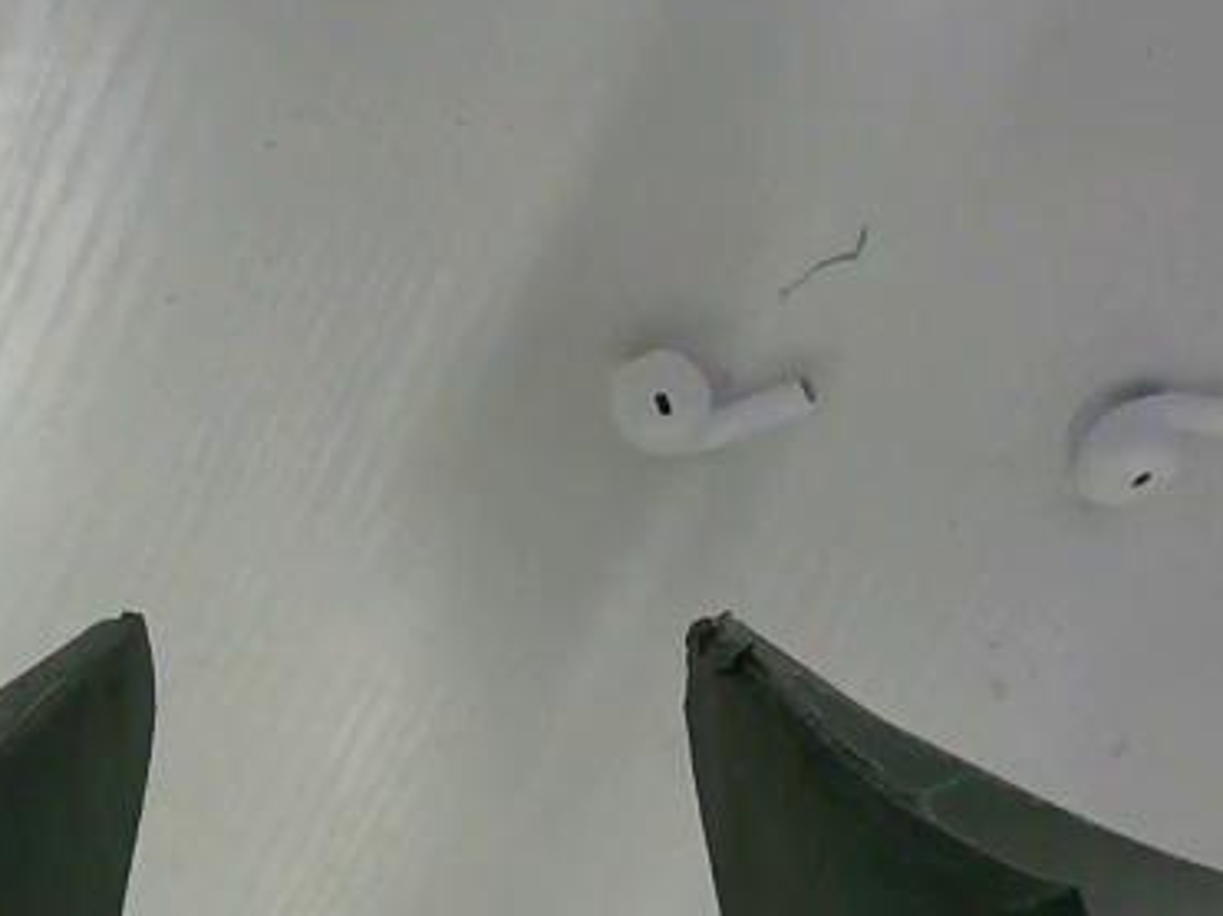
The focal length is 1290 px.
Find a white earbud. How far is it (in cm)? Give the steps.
Pixel: (667, 413)
Edges: (614, 401), (812, 401)
Size in the image = 812 - 614 = 198 px
True size ≈ 3.2 cm
Distance from the camera = focal length * true size / size in the image = 1290 * 3.2 / 198 = 20.8 cm
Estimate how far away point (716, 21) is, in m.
0.197
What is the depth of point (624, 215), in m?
0.205
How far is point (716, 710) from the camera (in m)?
0.133
